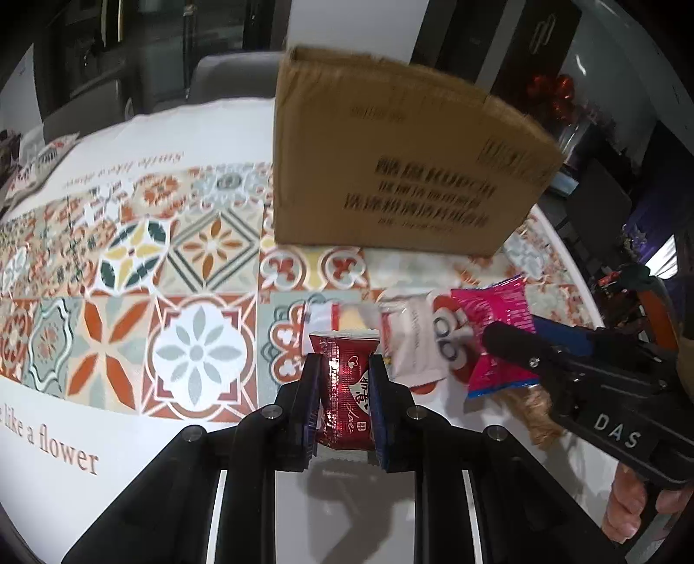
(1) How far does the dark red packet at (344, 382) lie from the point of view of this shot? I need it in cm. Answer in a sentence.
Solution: The camera depth at the dark red packet at (344, 382) is 11.0 cm.
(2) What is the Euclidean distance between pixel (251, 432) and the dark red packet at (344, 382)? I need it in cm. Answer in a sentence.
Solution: The Euclidean distance from pixel (251, 432) to the dark red packet at (344, 382) measures 5.2 cm.
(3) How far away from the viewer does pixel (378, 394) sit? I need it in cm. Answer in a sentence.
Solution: By my estimate, pixel (378, 394) is 8.9 cm from the camera.
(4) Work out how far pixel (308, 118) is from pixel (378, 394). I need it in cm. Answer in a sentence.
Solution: The direct distance between pixel (308, 118) and pixel (378, 394) works out to 14.3 cm.
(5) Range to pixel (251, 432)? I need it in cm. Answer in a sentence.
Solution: The z-distance from the camera to pixel (251, 432) is 6.5 cm.
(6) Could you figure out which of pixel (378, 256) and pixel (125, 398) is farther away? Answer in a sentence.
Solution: From the camera's viewpoint, the farther of pixel (378, 256) and pixel (125, 398) is pixel (378, 256).
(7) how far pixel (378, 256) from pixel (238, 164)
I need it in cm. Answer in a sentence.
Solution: The distance of pixel (378, 256) from pixel (238, 164) is about 21.2 cm.
